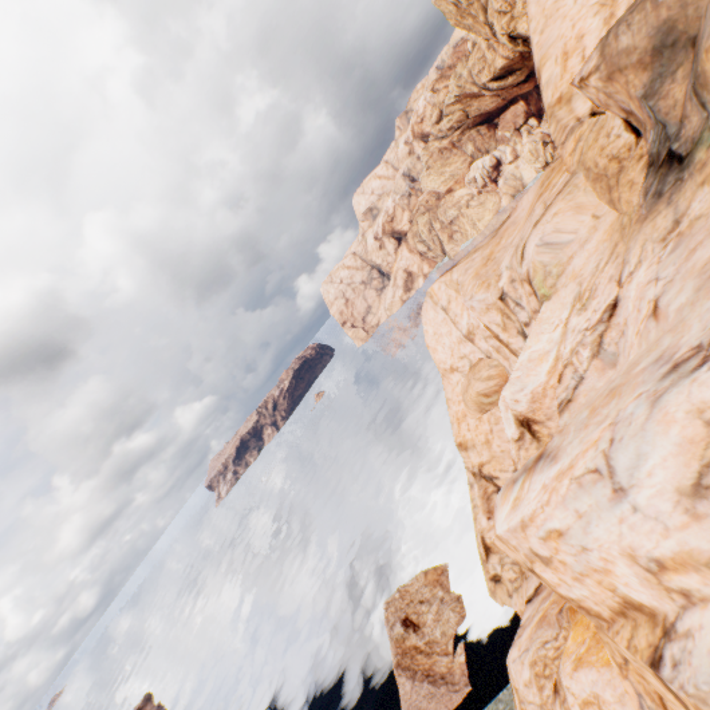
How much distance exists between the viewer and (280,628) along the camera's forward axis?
204 feet

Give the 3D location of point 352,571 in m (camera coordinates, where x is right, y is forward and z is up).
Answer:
(-0.24, 55.96, -28.77)

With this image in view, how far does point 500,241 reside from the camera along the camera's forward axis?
1015 inches

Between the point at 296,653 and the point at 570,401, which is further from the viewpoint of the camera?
the point at 296,653

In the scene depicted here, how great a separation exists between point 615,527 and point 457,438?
105 feet

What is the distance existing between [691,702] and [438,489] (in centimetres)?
4903

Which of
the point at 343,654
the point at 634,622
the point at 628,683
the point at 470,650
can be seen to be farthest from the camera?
the point at 343,654

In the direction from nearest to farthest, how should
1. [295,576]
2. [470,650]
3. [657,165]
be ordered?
[657,165]
[470,650]
[295,576]

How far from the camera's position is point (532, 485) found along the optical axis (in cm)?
906

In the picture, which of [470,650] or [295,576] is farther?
[295,576]

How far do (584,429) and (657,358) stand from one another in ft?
5.84

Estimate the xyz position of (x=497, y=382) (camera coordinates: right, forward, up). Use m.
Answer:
(9.79, 29.69, -1.95)

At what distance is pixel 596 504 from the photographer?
23.2 ft

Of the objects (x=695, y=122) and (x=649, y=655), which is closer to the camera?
(x=649, y=655)

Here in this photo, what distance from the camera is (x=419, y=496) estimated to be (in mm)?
54883

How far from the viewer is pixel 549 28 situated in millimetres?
21522

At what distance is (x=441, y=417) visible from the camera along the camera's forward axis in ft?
215

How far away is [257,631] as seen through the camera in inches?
2695

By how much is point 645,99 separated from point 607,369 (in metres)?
7.82

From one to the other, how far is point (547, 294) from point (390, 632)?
35174 mm

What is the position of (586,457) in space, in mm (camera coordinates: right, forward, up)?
(4085, 7657, -1829)

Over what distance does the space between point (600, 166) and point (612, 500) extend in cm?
1389

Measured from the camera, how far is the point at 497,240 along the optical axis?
26.2 m
